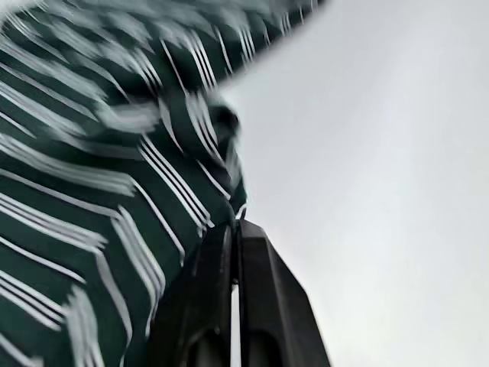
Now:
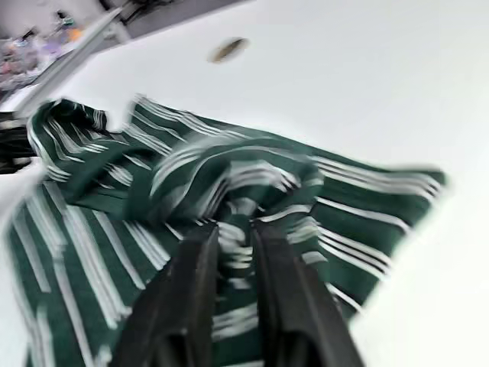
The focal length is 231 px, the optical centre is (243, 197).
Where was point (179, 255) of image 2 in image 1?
on the gripper
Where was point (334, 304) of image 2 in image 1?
on the gripper
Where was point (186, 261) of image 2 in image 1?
on the gripper
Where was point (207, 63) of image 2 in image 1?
out of view
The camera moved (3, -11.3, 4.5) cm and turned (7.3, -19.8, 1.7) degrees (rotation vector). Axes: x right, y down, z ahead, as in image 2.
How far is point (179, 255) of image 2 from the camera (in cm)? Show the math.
Match in image 1: it moves with the camera, so can't triangulate
Depth ≈ 7.4 cm
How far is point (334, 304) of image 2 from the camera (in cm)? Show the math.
Match in image 1: it moves with the camera, so can't triangulate
Depth ≈ 6.0 cm
